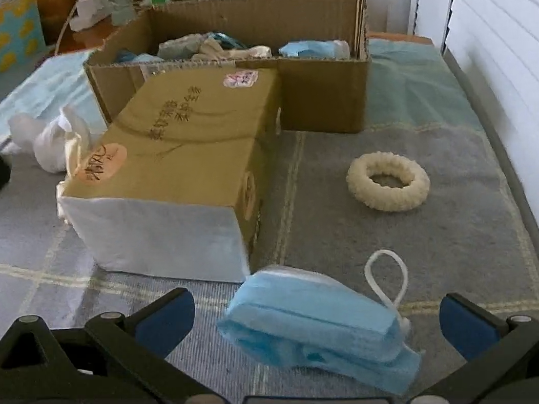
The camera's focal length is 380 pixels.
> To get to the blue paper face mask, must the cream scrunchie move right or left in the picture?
Left.
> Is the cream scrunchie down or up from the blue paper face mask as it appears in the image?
Up.
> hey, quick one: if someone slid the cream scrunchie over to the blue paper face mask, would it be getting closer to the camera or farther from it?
Closer.
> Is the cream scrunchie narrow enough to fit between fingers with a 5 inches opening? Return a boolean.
True
